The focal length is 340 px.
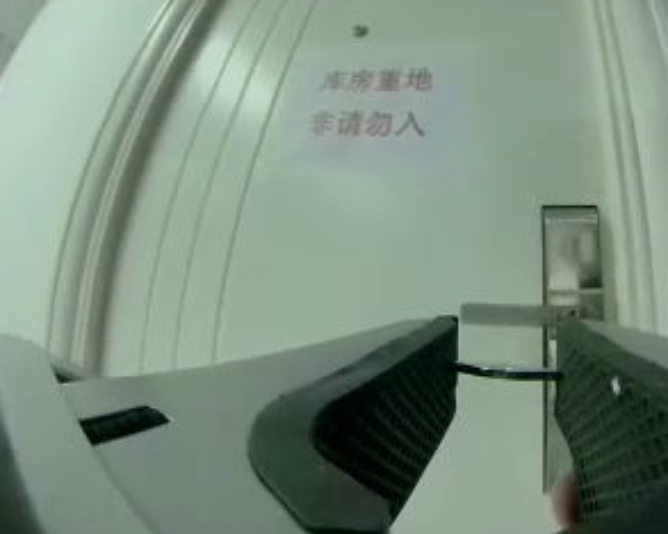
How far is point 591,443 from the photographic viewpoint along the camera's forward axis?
7.6 centimetres

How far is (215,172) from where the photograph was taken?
566mm

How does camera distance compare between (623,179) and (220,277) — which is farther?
(220,277)

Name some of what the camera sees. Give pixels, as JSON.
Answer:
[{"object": "key", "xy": [504, 370]}]

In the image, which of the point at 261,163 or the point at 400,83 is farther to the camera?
the point at 261,163

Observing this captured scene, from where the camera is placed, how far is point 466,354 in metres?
0.372

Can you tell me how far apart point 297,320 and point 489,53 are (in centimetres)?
44.8

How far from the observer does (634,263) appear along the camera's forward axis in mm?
266

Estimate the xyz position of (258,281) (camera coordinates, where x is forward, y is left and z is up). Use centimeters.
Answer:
(49.9, 9.8, -2.0)

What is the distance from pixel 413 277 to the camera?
16.03 inches

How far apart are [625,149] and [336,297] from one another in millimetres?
390

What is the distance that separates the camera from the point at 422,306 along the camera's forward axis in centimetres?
40.0

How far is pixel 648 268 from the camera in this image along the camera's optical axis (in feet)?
0.840

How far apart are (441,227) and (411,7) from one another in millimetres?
384

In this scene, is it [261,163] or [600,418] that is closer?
[600,418]

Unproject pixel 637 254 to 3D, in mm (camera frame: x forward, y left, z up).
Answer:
(264, -297, -9)

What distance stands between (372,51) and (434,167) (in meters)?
0.233

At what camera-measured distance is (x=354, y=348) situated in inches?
3.52
